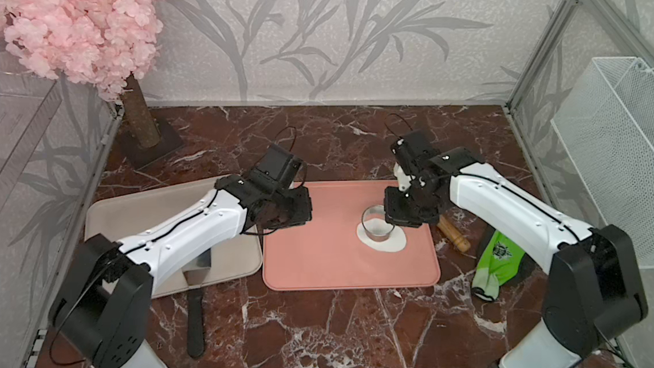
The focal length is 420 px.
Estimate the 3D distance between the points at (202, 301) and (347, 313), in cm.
29.8
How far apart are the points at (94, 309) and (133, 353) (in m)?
0.070
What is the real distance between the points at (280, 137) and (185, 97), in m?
0.328
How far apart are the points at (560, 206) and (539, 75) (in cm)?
35.3
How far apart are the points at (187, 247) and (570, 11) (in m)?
1.022
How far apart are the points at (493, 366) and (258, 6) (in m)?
0.877
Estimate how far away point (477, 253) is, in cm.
93.7
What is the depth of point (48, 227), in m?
0.975
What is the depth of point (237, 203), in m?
0.600
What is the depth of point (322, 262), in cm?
90.6
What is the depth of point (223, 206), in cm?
58.6
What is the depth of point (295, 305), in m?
0.872
